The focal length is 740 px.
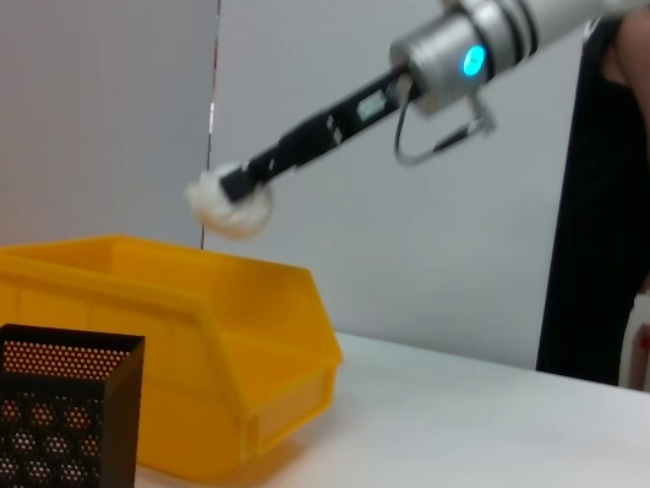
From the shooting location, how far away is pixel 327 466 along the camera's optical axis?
51.3cm

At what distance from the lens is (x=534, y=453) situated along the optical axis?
577mm

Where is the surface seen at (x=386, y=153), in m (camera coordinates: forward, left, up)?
(0.849, -0.069, 0.102)

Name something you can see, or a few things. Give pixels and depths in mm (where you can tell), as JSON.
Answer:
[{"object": "paper ball", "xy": [229, 206]}, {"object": "trash can", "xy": [163, 336], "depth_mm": 448}]

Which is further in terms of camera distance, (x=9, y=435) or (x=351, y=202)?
(x=351, y=202)

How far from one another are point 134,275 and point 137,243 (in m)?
0.027

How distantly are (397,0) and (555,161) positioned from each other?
0.244m

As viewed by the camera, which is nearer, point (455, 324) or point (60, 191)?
point (60, 191)

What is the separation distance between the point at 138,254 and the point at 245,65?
1.185 ft

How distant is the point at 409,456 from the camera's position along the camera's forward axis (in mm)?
544

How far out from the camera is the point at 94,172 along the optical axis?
2.343 feet

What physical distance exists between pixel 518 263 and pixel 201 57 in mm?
433

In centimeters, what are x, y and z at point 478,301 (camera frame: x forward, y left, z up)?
(83.7, -17.0, -6.4)

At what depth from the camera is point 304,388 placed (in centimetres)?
49.8

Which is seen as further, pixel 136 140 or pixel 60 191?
pixel 136 140

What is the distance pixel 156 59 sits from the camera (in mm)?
791

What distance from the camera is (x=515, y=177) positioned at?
81.0cm

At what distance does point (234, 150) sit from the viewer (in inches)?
35.66
